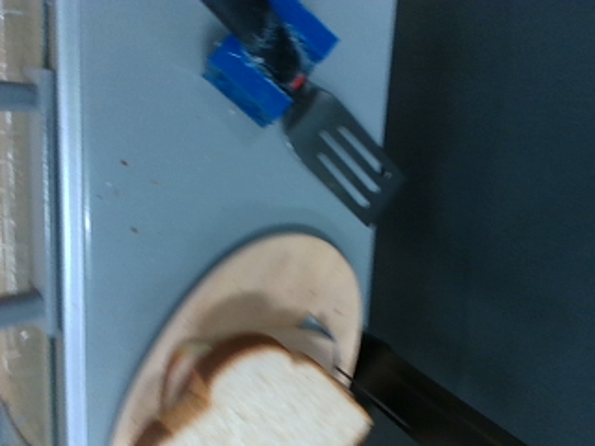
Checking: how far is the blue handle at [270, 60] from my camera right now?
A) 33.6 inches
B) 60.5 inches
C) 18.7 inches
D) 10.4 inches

D

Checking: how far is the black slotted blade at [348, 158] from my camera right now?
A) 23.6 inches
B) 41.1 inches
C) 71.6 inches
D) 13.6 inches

D

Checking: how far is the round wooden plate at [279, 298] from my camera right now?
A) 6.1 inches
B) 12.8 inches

B

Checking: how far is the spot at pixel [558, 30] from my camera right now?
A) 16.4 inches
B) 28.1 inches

A

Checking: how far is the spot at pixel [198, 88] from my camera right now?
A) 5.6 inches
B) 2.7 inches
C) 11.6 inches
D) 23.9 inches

C

